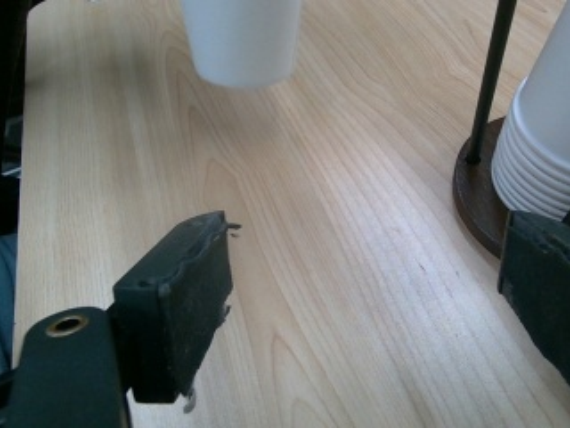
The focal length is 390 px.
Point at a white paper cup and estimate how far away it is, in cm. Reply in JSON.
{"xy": [241, 31], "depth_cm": 18.3}
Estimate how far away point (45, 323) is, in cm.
6.4
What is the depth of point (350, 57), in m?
0.298
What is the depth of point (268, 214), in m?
0.225
